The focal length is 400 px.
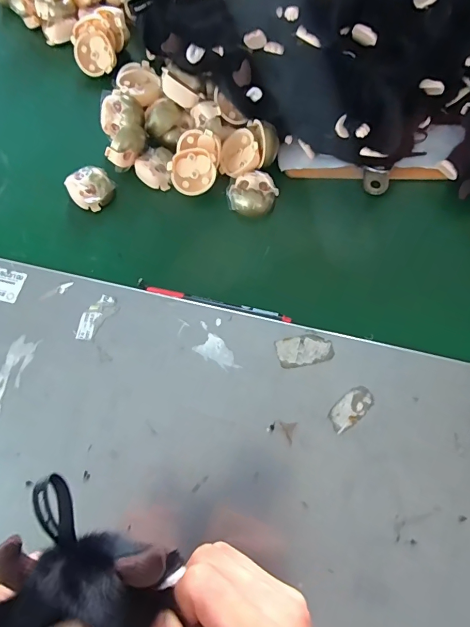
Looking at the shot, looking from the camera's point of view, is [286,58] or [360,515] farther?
[286,58]

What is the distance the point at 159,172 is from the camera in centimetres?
43.4

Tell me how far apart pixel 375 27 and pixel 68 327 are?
40.2cm

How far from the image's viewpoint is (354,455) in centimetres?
32.3

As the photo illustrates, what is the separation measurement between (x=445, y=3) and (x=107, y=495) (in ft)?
1.701

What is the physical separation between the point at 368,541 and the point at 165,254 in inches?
13.00

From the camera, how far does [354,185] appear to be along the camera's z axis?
455 mm

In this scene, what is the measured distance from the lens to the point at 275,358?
1.158 feet

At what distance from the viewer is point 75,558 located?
0.178 meters

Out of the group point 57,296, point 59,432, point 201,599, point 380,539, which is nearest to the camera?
point 201,599

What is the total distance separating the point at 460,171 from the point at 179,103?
12.10 inches

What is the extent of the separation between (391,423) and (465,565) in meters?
0.109

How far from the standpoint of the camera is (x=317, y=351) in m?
0.353

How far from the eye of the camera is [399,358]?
34.7 cm

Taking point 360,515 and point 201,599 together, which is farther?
point 360,515

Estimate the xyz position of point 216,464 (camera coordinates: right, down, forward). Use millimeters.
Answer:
(-15, 123, 325)

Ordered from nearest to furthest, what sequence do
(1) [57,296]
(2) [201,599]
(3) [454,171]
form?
1. (2) [201,599]
2. (1) [57,296]
3. (3) [454,171]

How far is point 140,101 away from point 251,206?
0.599ft

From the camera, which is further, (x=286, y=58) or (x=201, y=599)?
(x=286, y=58)

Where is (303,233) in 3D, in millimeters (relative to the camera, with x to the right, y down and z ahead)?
(81, -94, 469)

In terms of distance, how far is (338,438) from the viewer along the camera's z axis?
0.328 m

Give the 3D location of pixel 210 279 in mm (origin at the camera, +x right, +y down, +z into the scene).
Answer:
(-28, -39, 461)

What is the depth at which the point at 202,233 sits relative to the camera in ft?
1.491
